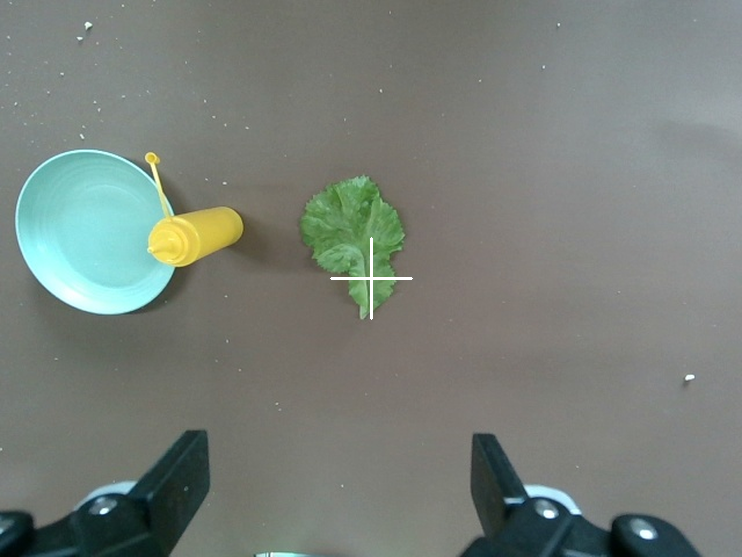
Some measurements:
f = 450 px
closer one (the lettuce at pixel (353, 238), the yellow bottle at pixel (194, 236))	yellow bottle
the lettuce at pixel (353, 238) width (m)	0.14
